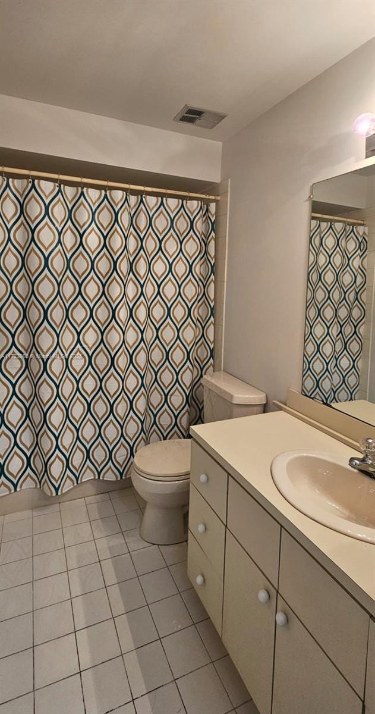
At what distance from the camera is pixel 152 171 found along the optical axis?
7.36 ft

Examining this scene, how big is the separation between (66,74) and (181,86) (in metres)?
0.51

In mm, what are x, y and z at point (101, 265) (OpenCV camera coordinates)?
(-497, -529, 2184)

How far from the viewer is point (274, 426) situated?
5.23ft

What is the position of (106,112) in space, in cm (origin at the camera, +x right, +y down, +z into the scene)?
(-43, -130, 202)

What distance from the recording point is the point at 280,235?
1.86m

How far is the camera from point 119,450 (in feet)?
7.98

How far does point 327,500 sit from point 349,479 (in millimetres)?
108

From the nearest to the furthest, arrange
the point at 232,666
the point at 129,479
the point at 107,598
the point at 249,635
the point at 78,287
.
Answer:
the point at 249,635, the point at 232,666, the point at 107,598, the point at 78,287, the point at 129,479

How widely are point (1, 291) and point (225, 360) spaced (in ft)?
4.52

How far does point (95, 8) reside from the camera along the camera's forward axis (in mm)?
1267

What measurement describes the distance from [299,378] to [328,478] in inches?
23.2

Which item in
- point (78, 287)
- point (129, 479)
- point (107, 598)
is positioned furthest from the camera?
point (129, 479)

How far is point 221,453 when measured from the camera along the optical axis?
1313 mm

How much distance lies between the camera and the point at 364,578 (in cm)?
76

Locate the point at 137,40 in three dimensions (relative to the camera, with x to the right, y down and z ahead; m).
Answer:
(-0.19, -1.18, 1.42)

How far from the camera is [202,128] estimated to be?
218cm

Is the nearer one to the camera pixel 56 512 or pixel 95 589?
pixel 95 589

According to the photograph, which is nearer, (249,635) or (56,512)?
(249,635)

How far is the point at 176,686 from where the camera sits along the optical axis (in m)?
1.31

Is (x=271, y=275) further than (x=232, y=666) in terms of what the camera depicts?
Yes

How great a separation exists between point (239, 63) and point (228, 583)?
198 cm

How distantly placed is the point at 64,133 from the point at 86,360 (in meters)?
1.23
